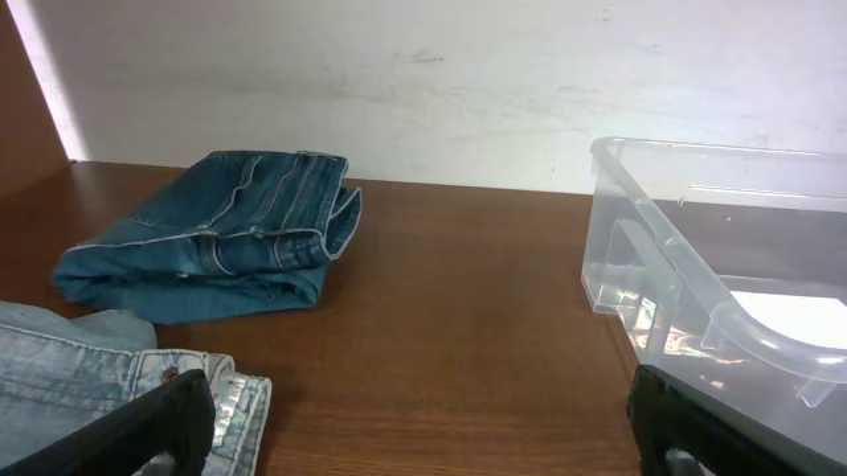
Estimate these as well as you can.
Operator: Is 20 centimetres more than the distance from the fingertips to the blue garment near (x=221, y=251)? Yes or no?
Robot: No
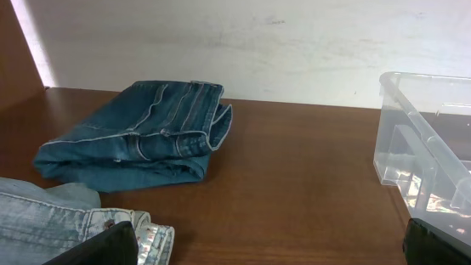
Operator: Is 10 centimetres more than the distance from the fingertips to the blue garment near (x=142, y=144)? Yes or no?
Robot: No
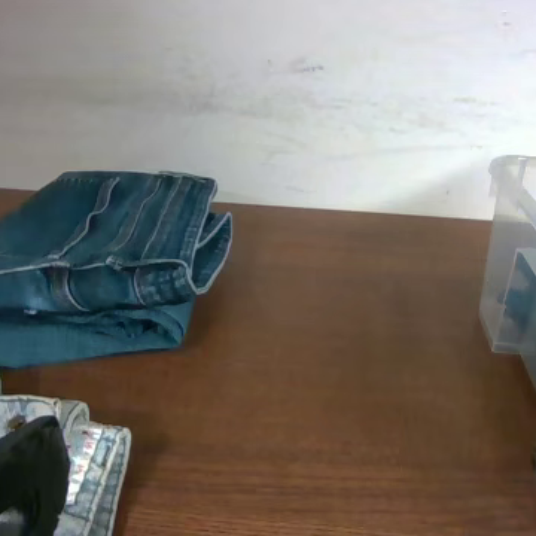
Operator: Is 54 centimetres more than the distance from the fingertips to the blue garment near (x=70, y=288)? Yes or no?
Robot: Yes
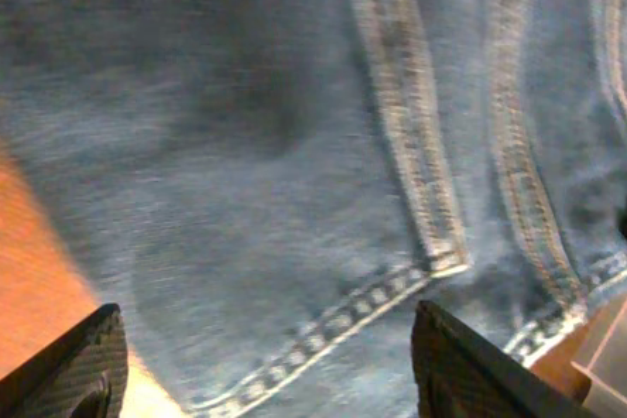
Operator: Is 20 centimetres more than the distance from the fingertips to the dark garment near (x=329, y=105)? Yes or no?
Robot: Yes
